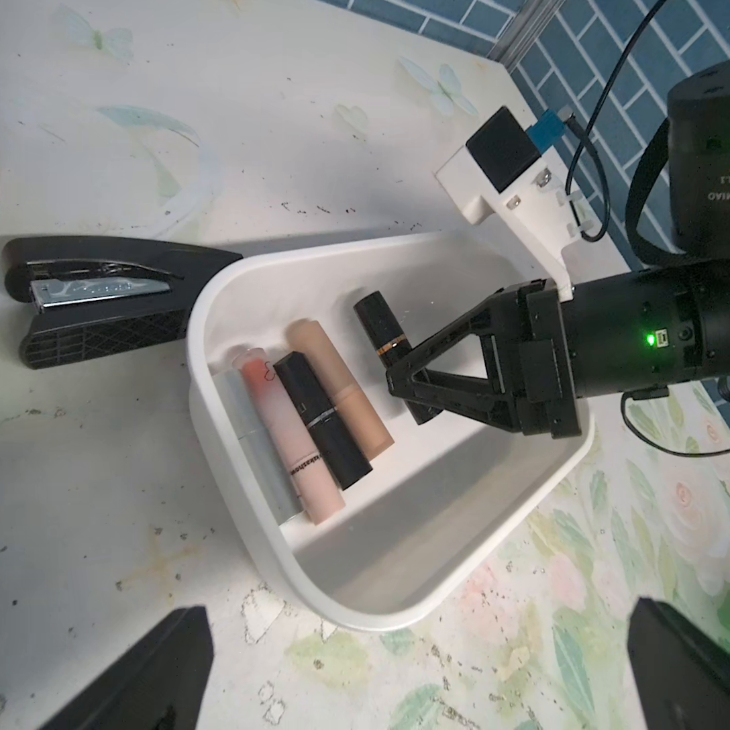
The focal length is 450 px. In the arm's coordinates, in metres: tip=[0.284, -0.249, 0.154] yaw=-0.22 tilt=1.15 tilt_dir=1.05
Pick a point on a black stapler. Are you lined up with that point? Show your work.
Black stapler: at (102, 302)
Where the gripper would land if it went straight down: (229, 647)
Gap right in the image ~ -0.089 m
Gap up in the image ~ 0.119 m
Image right, in the arm's axes = (cos(yaw), sin(yaw)) = (cos(-0.22), sin(-0.22)) = (0.976, -0.218)
Image up, in the arm's axes = (-sin(yaw), cos(yaw)) = (0.218, 0.976)
Move = gap right * image right + gap up * image up = -0.089 * (0.976, -0.218) + 0.119 * (0.218, 0.976) = (-0.061, 0.136) m
Target = tip + move = (0.284, -0.249) + (-0.061, 0.136) = (0.223, -0.113) m
Distance to move = sqrt((-0.061)**2 + 0.136**2) = 0.149 m
Lined up (within 0.02 m)? 0.149 >= 0.02, so no
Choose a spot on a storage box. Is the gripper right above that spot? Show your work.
Storage box: at (235, 273)
Where the gripper would land if it went straight down: (229, 647)
Gap right in the image ~ -0.044 m
Gap up in the image ~ 0.125 m
Image right, in the arm's axes = (cos(yaw), sin(yaw)) = (cos(-0.22), sin(-0.22)) = (0.976, -0.218)
Image up, in the arm's axes = (-sin(yaw), cos(yaw)) = (0.218, 0.976)
Move = gap right * image right + gap up * image up = -0.044 * (0.976, -0.218) + 0.125 * (0.218, 0.976) = (-0.016, 0.132) m
Target = tip + move = (0.284, -0.249) + (-0.016, 0.132) = (0.268, -0.117) m
Distance to move = sqrt((-0.016)**2 + 0.132**2) = 0.133 m
Lined up (within 0.02 m)? 0.133 >= 0.02, so no
